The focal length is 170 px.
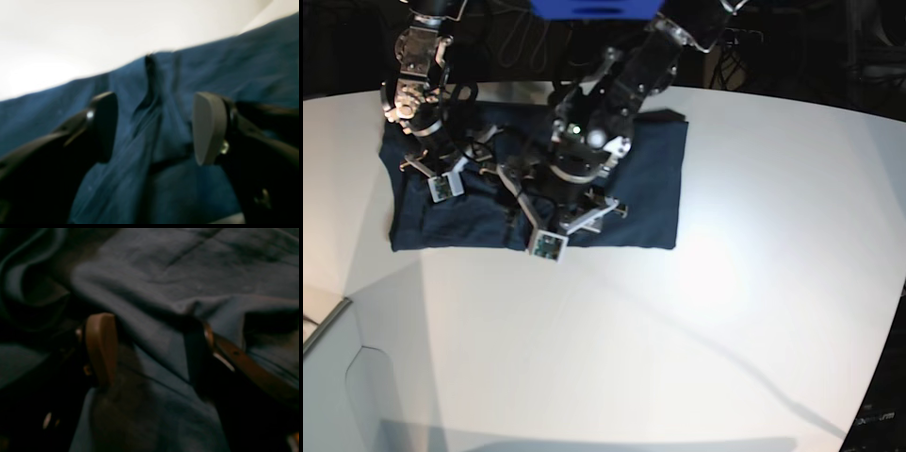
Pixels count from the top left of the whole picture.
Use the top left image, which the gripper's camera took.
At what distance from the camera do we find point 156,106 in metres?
0.201

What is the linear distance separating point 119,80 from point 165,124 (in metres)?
0.075

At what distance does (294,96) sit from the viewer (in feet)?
0.735

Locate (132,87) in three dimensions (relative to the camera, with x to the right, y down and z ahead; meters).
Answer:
(-0.019, -0.029, 0.201)

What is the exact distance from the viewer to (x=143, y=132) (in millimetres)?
192

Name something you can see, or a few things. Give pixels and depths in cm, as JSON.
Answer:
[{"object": "t-shirt", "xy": [235, 62], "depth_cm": 22.0}]

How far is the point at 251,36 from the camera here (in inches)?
8.96

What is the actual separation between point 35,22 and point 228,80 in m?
0.249

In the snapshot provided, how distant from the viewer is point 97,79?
0.202 m

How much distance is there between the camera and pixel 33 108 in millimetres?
191

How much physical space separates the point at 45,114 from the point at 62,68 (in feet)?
0.184

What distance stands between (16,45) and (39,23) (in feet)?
0.122

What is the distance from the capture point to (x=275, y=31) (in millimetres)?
235

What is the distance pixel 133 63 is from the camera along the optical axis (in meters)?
0.205

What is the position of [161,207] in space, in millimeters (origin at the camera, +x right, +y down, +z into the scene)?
(14, 105, 184)
